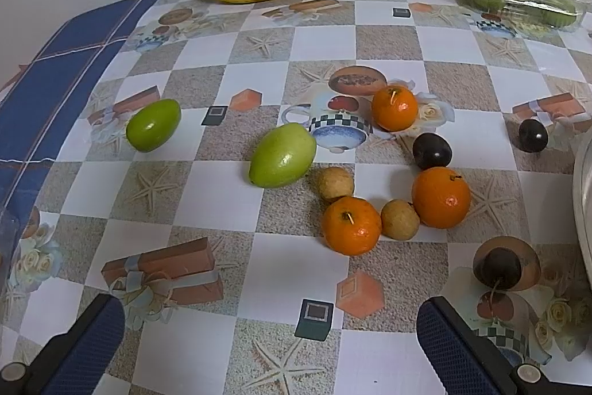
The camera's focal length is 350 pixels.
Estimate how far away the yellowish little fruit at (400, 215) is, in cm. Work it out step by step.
True size ~ 2.5 cm
Endpoints: (400, 199), (400, 240)
Size in pixels = 240 - 199 = 41 px
Depth = focal length * true size / size in pixels = 350 * 2.5 / 41 = 21.3 cm
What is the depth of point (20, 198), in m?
0.33
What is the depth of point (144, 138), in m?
0.29
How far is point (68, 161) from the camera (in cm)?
33.9
